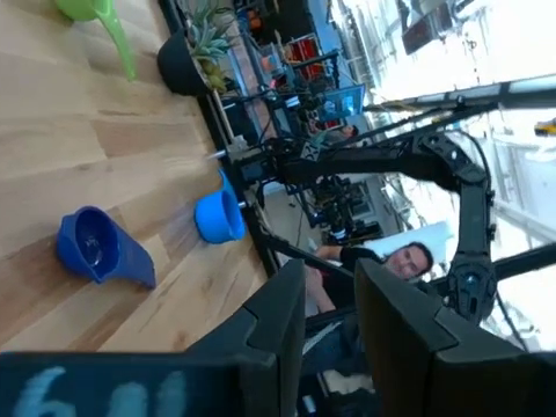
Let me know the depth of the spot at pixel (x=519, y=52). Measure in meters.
2.940 m
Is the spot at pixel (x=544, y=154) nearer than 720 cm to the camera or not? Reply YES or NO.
YES
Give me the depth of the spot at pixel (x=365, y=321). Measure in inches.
3.6 in
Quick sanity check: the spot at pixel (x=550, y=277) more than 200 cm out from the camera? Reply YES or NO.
YES
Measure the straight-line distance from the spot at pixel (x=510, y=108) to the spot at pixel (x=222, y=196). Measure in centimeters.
290.0 cm
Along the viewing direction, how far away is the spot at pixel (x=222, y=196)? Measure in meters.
0.557 m
